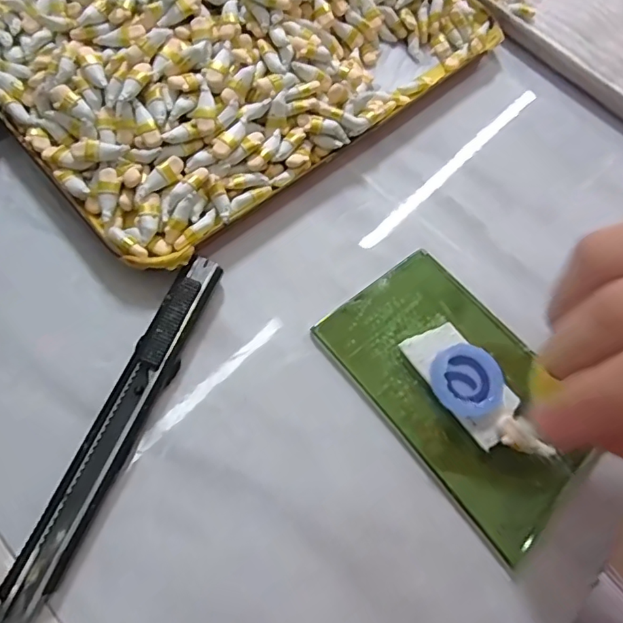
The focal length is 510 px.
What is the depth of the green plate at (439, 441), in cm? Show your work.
Opposite edges: (367, 285), (556, 507)
Real size: about 11.3 cm
Size in pixels = sqrt((556 - 367)^2 + (507 - 285)^2) = 292 px
Distance from the camera = focal length * real size / size in pixels = 510 * 11.3 / 292 = 19.7 cm
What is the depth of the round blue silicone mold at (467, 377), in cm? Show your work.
Opposite edges: (465, 342), (465, 419)
Real size: about 3.0 cm
Size in pixels = 419 - 342 = 77 px
Distance from the camera = focal length * real size / size in pixels = 510 * 3.0 / 77 = 19.9 cm
